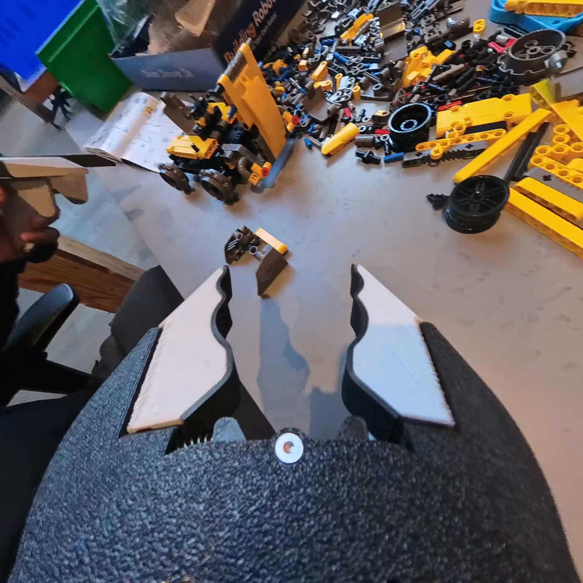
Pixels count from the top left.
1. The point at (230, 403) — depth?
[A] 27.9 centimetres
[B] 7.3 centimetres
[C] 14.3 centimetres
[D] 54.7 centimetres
[B] 7.3 centimetres
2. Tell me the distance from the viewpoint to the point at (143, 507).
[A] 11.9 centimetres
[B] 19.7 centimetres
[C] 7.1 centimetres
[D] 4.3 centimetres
[D] 4.3 centimetres
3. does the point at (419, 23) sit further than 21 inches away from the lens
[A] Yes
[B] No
[B] No
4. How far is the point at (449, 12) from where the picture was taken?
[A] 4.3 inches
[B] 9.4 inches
[B] 9.4 inches
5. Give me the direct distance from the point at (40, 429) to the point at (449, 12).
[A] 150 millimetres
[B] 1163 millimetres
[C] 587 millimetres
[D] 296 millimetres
[C] 587 millimetres
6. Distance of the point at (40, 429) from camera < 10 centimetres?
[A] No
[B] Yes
[A] No
